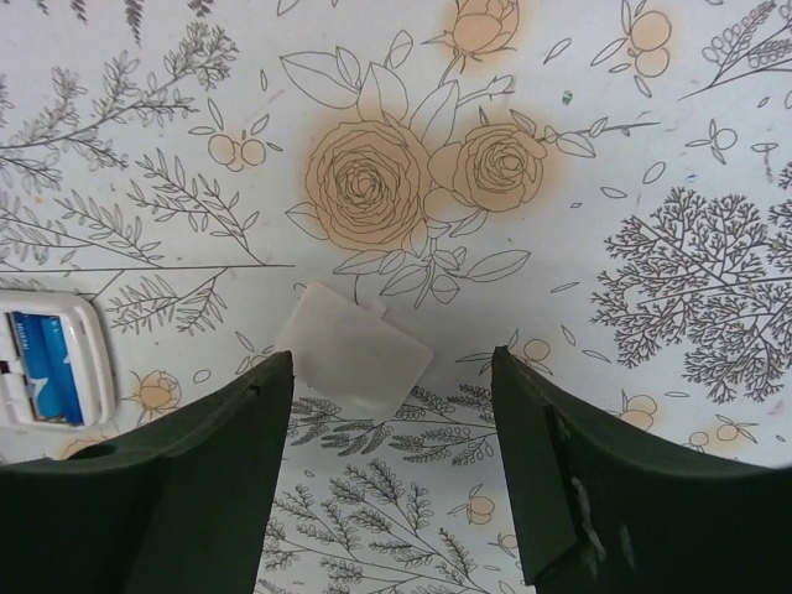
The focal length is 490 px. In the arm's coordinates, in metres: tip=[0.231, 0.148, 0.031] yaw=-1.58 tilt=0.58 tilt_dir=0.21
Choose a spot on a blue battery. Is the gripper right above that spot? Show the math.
Blue battery: pixel (29, 327)
Spot straight below the gripper: (401, 339)
Error right in the picture ≈ -0.132 m
Error up in the picture ≈ 0.002 m
Picture right, in the arm's axes = (cos(yaw), sin(yaw)) = (cos(-1.58), sin(-1.58)) = (-0.009, -1.000)
Picture up, in the arm's axes = (-sin(yaw), cos(yaw)) = (1.000, -0.009)
Move = error right * picture right + error up * picture up = -0.132 * (-0.009, -1.000) + 0.002 * (1.000, -0.009) = (0.003, 0.132) m
New position = tip + move = (0.231, 0.148) + (0.003, 0.132) = (0.234, 0.280) m
Length of the move = sqrt(0.003^2 + 0.132^2) = 0.132 m
Lined up (within 0.02 m)? 0.132 >= 0.02, so no
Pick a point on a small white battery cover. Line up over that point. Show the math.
Small white battery cover: pixel (353, 358)
Spot straight below the gripper: (401, 339)
Error right in the picture ≈ -0.018 m
Error up in the picture ≈ -0.008 m
Picture right, in the arm's axes = (cos(yaw), sin(yaw)) = (cos(-1.58), sin(-1.58)) = (-0.009, -1.000)
Picture up, in the arm's axes = (-sin(yaw), cos(yaw)) = (1.000, -0.009)
Move = error right * picture right + error up * picture up = -0.018 * (-0.009, -1.000) + (-0.008) * (1.000, -0.009) = (-0.008, 0.018) m
New position = tip + move = (0.231, 0.148) + (-0.008, 0.018) = (0.223, 0.166) m
Length of the move = sqrt((-0.008)^2 + 0.018^2) = 0.01970 m
Lined up to begin with (within 0.02 m)? 0.01970 < 0.02, so yes
